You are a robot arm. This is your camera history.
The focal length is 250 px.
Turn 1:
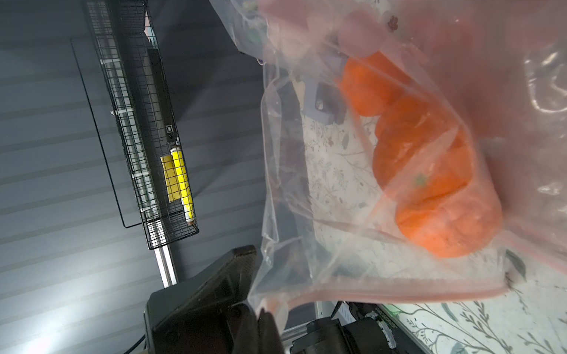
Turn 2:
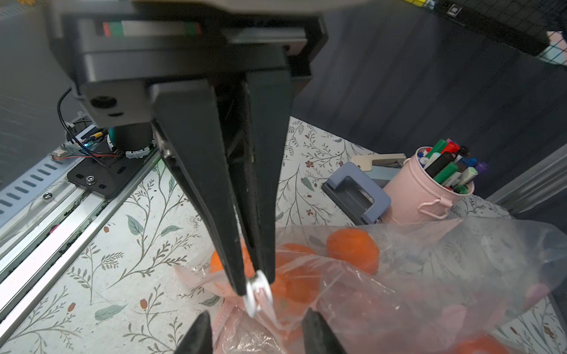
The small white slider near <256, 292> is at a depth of 108 mm.
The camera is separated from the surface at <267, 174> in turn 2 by 100 mm.
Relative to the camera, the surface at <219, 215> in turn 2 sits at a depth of 96 mm.
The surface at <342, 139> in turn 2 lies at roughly 589 mm from the camera.
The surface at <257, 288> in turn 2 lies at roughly 107 mm from the camera.
